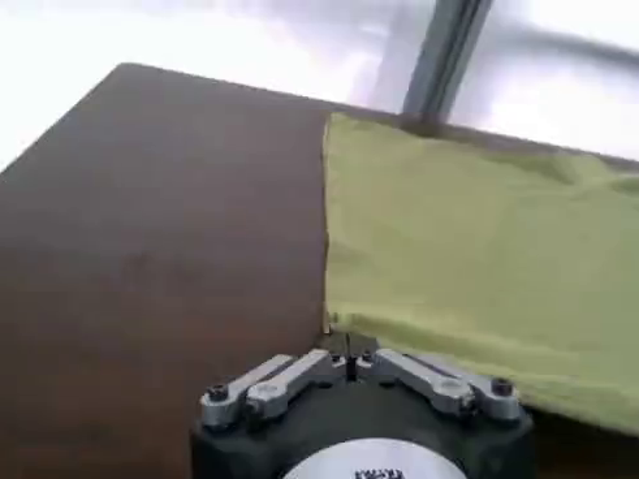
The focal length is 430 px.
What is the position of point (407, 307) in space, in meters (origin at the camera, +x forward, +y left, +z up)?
(0.363, -0.075, -0.058)

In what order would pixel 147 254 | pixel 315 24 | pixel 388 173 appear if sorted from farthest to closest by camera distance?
pixel 315 24 > pixel 388 173 > pixel 147 254

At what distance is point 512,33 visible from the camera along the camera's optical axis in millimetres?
783

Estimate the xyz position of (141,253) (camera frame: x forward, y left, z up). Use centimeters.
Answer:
(35.3, 14.6, -1.1)

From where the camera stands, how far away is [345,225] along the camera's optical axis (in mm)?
443

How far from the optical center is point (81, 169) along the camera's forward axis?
0.423 m

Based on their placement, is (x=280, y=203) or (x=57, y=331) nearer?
(x=57, y=331)

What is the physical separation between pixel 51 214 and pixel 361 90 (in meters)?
0.617

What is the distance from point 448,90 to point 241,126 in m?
0.468

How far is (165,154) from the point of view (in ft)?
1.588

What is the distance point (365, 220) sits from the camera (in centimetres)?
45.6

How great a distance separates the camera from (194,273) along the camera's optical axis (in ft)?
1.141

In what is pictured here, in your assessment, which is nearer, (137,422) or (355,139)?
(137,422)

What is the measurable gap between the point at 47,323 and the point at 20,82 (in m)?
0.662

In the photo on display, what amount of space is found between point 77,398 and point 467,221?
1.365 feet

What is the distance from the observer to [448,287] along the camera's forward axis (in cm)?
40.0

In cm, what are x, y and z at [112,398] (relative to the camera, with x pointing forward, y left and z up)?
(25.2, 12.1, -9.4)

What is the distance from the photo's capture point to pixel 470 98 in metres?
0.860

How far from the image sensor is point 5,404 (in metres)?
0.237

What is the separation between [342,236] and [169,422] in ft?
0.775

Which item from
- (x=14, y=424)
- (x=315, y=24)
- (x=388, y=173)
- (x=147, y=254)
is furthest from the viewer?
(x=315, y=24)

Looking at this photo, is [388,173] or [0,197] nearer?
[0,197]

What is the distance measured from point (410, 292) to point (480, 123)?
0.637 meters
